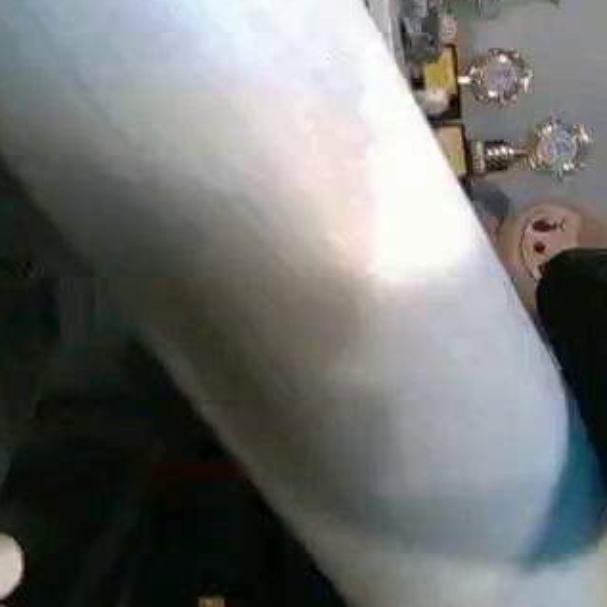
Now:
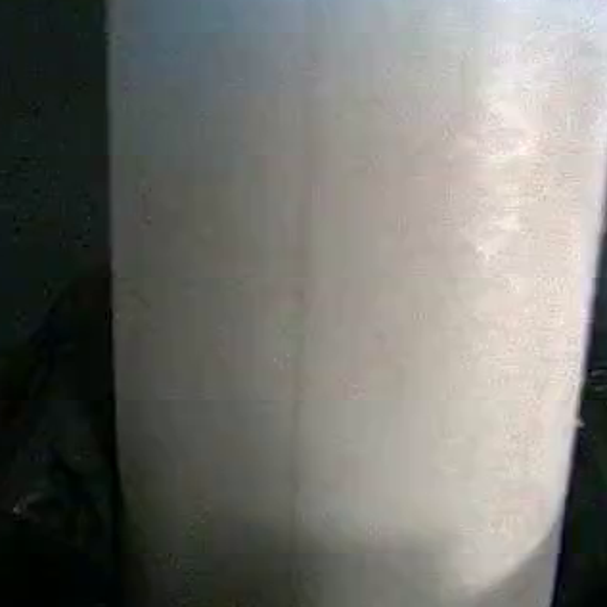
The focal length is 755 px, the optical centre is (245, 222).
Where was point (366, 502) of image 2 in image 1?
out of view
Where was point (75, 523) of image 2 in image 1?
on the gripper
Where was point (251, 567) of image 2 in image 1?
out of view
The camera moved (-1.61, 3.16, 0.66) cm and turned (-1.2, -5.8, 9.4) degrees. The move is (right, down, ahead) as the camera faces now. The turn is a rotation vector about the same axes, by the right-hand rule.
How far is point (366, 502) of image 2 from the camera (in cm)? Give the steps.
Match in image 1: out of view, so can't triangulate
Depth ≈ 6.5 cm
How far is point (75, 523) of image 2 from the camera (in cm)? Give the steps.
Match in image 1: it moves with the camera, so can't triangulate
Depth ≈ 6.6 cm
